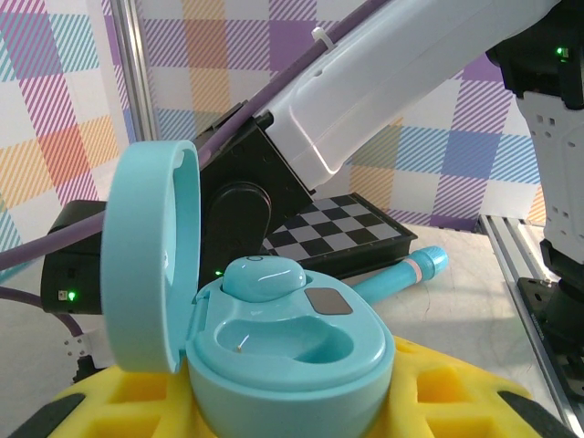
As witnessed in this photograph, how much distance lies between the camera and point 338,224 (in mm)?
588

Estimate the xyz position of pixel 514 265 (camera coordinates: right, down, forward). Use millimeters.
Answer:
(360, 73, 563)

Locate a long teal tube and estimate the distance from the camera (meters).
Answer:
(407, 274), 0.488 meters

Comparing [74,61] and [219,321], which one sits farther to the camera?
[74,61]

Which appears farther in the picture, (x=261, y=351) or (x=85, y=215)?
(x=85, y=215)

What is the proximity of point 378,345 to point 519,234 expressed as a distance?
71.3cm

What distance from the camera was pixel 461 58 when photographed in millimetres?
199

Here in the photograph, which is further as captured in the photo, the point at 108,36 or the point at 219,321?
the point at 108,36

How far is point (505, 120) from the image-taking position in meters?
0.631

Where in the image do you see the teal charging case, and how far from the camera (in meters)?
(292, 361), 0.055 meters

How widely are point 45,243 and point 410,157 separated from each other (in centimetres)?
65.8

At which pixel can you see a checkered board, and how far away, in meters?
[342,227], 0.582 meters

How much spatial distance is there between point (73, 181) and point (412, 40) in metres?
0.659

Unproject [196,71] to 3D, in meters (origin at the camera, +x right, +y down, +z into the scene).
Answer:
(-0.187, -0.308, 0.738)

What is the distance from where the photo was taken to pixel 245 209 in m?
0.186

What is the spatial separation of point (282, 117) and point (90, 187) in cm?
64.6

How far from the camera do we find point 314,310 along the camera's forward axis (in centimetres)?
7.4

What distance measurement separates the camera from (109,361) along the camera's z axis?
0.271 m

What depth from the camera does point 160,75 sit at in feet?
2.499

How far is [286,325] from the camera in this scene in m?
0.072
